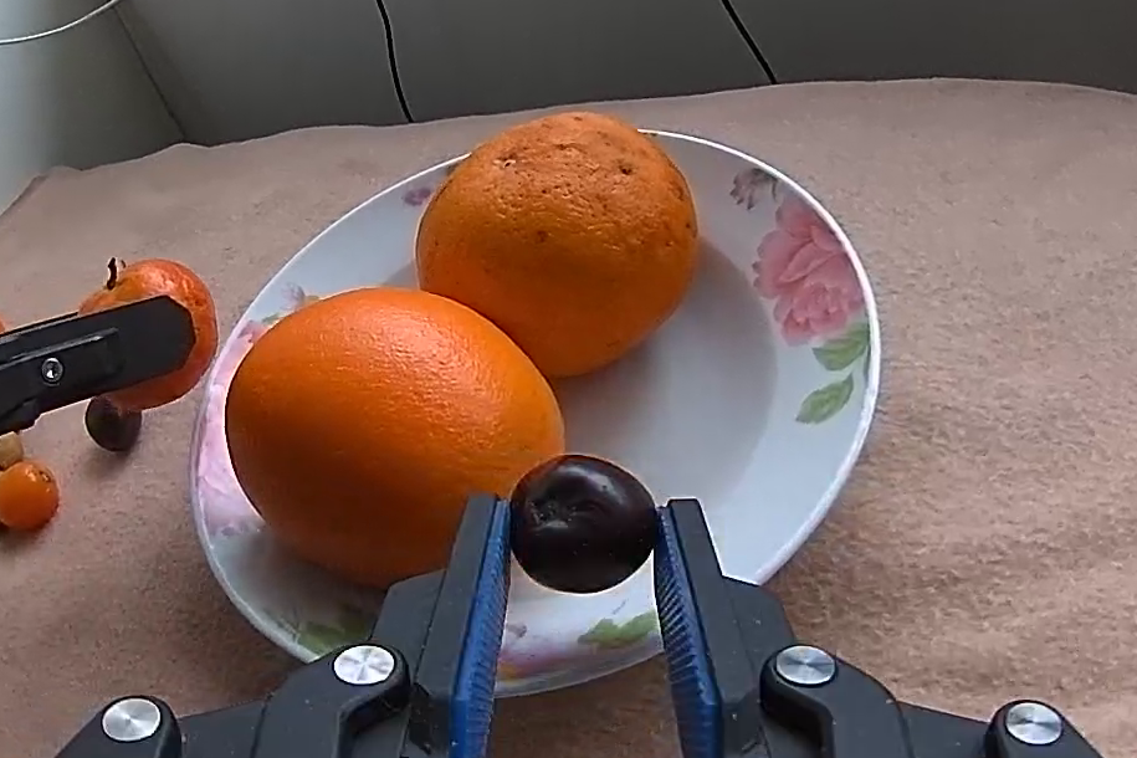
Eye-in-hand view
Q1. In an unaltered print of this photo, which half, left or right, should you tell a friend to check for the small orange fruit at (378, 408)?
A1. Left

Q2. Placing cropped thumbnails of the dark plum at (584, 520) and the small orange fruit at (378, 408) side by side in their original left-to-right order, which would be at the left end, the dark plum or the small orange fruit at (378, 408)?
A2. The small orange fruit

